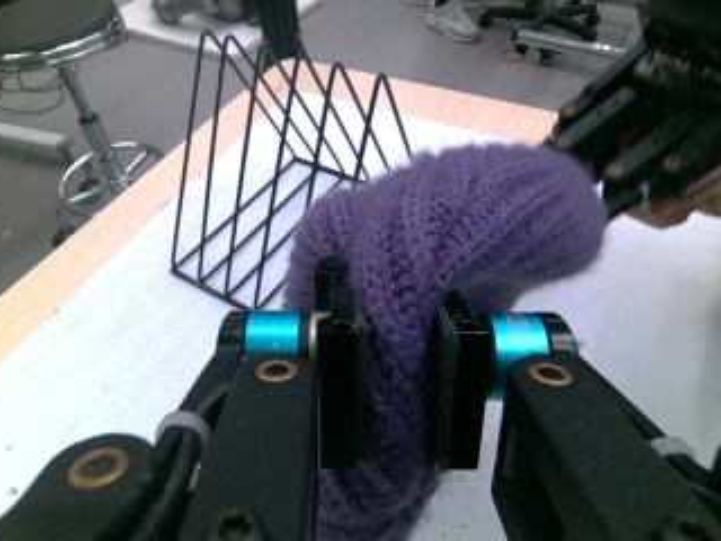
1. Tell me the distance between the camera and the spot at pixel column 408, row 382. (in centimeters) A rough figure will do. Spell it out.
nine centimetres
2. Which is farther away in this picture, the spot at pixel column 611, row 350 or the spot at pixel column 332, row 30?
the spot at pixel column 332, row 30
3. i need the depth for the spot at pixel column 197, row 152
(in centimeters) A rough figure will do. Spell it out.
fifty-eight centimetres
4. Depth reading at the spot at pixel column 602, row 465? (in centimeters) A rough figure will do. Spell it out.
six centimetres
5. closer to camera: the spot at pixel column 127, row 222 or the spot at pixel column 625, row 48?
the spot at pixel column 127, row 222
